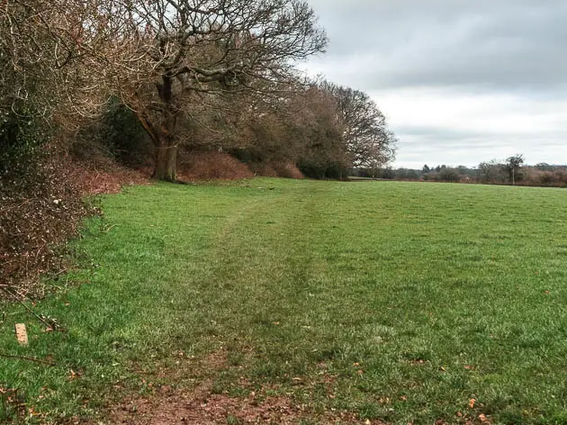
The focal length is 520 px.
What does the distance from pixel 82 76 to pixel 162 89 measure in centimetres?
2002

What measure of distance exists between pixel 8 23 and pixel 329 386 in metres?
6.34

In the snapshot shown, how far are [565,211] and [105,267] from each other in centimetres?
2186

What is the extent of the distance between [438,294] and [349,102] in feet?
195

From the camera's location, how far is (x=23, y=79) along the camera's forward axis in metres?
9.09

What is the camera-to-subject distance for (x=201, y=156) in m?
40.3

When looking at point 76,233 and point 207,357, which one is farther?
point 76,233

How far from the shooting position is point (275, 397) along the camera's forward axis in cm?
534

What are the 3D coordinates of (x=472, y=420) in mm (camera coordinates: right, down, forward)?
(1637, 1814, 4919)

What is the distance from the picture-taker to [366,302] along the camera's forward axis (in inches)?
354

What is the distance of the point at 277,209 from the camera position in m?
23.0

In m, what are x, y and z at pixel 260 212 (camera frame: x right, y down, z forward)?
(-1.00, -0.05, 21.53)

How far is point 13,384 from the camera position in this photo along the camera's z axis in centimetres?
482

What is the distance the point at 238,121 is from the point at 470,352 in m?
26.4

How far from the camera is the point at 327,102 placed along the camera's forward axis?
59.7m

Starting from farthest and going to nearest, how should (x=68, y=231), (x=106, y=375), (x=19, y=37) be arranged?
(x=68, y=231) → (x=19, y=37) → (x=106, y=375)

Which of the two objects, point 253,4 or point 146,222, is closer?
point 146,222

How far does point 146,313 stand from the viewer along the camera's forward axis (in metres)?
7.64

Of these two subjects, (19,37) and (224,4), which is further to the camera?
(224,4)

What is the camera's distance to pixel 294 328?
7.50m

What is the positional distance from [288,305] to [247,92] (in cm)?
2202

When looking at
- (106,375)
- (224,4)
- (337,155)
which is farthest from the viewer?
(337,155)

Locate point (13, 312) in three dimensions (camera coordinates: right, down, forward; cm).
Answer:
(-359, 133, 666)
